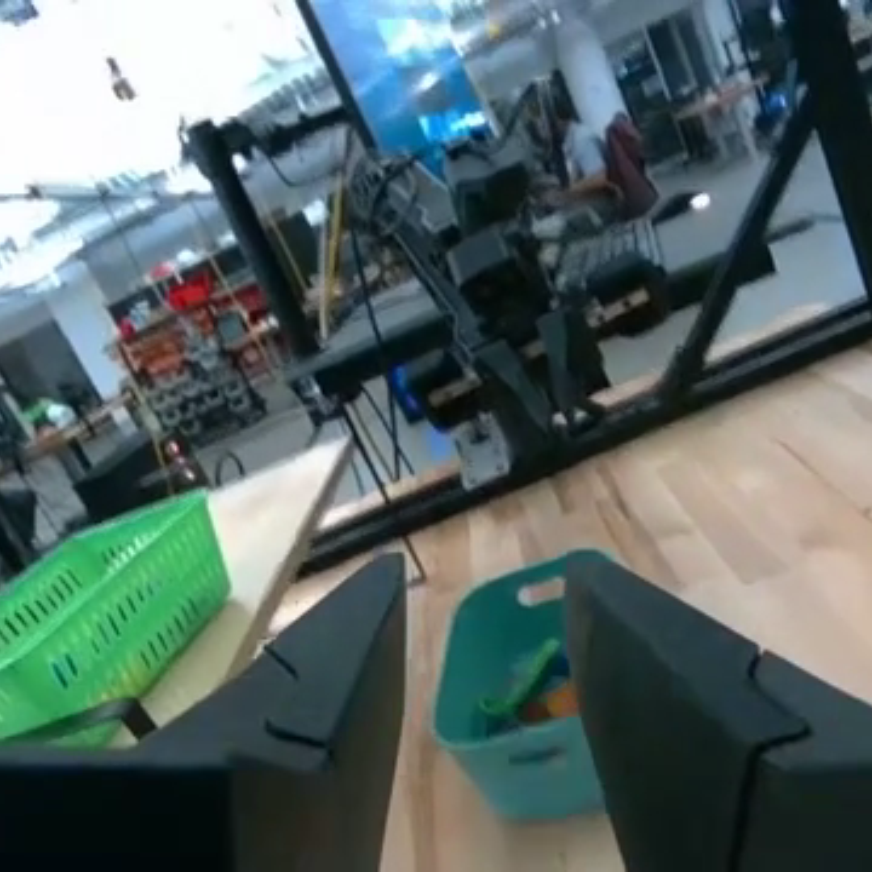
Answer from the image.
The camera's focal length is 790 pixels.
Relative to the jaws, the side-to-side position of the teal bin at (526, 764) is 3.9 cm to the right.
Lining my fingers up with the green basket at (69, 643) takes a sideways move of 15.2 cm to the left.
Projected onto the approach axis, the distance from the fingertips to the teal bin comes to 19.4 cm.
Along the gripper's pointing direction, the green basket lies ahead of the fingertips by 17.3 cm.
